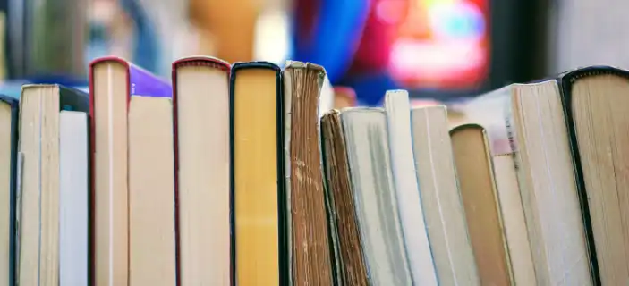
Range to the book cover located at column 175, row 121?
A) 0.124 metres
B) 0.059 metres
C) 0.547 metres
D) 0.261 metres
C
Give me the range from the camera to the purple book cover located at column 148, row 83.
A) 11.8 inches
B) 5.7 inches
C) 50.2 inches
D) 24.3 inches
D
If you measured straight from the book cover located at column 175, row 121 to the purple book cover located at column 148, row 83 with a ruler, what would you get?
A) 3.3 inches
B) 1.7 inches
A
